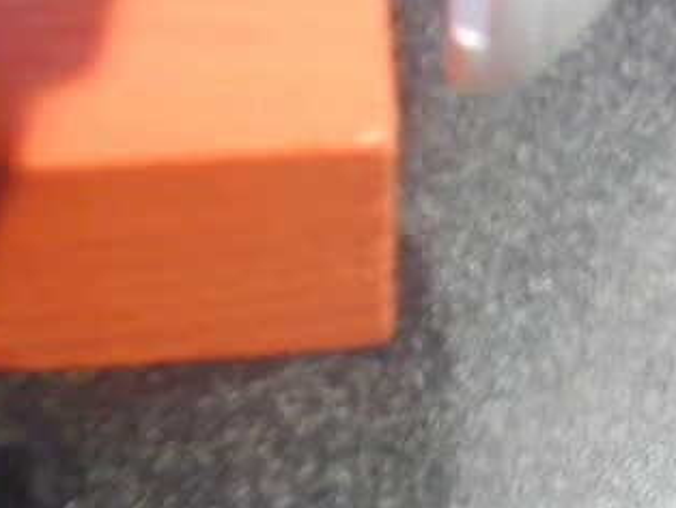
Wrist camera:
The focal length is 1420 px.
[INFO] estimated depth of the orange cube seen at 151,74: 8.9 centimeters.
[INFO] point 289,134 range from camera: 8.7 centimeters.
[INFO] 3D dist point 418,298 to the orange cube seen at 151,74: 3.4 centimeters.
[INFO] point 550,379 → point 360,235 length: 2.2 centimeters.
